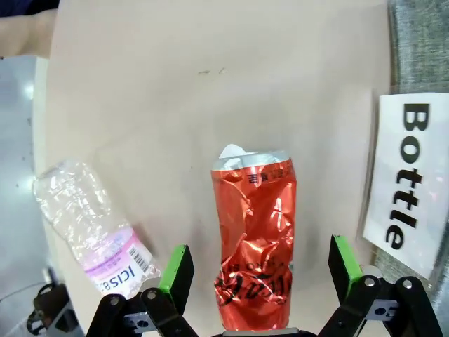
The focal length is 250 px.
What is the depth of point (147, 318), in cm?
9.1
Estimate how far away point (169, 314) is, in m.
0.085
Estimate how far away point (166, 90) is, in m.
0.183
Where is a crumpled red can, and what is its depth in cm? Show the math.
Location: (254, 232)
Edge pixels: (220, 238), (293, 238)
Size in pixels = 293 − 220 = 73 px
Actual size ≈ 4.7 cm
Distance from the camera = focal length × actual size ÷ size in pixels = 250 × 4.7 ÷ 73 = 16.1 cm
